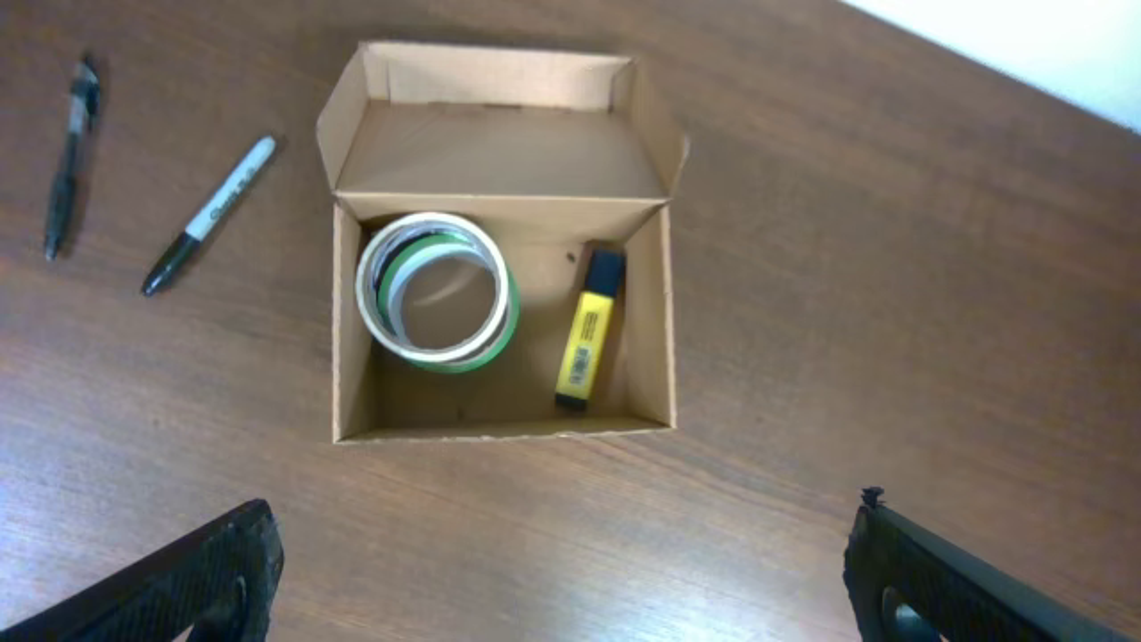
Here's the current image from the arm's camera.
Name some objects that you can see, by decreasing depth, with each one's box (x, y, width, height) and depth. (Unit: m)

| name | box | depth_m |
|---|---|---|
| black pen | [45, 54, 55, 206] | 0.396 |
| black pen | [141, 136, 135, 160] | 0.395 |
| open cardboard box | [317, 41, 371, 403] | 0.380 |
| green tape roll | [374, 230, 147, 144] | 0.371 |
| white tape roll | [355, 212, 164, 154] | 0.347 |

